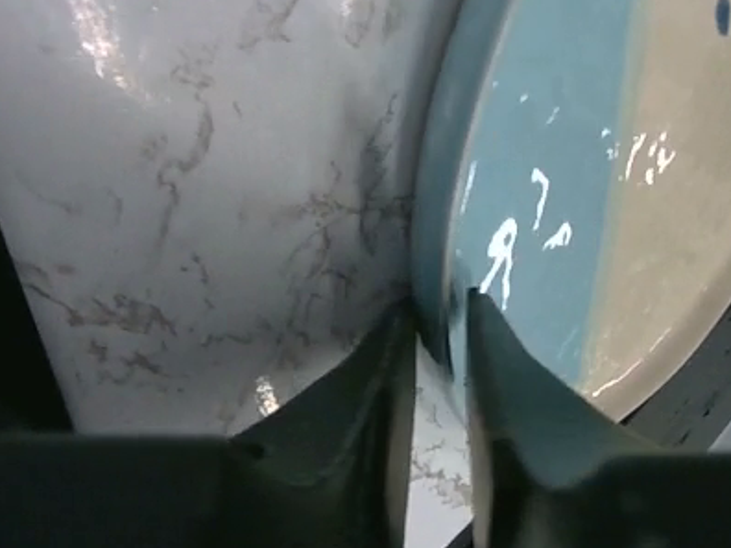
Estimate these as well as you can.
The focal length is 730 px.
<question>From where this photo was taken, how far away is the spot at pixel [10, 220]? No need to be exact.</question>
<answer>4 inches</answer>
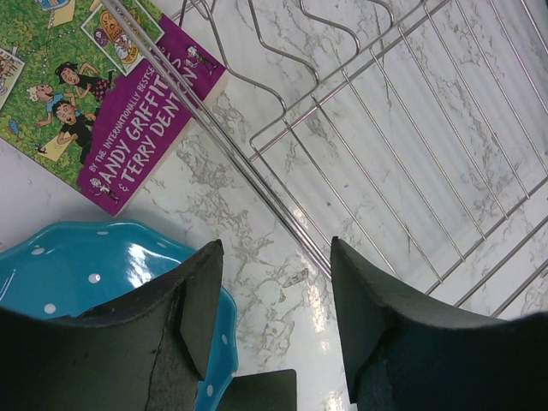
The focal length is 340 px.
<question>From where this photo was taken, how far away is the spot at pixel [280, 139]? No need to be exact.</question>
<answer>11 inches</answer>
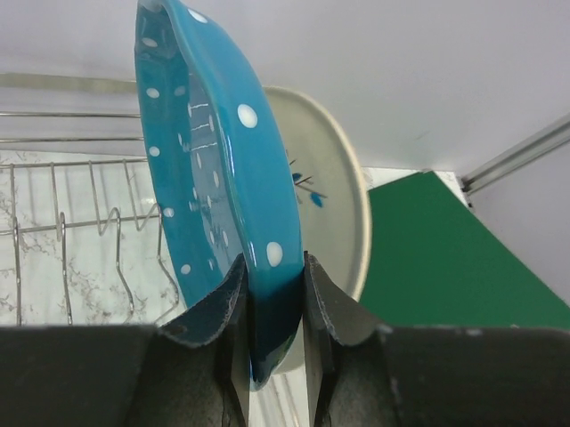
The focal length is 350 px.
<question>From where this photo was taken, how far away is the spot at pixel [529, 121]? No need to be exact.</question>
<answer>19 inches</answer>
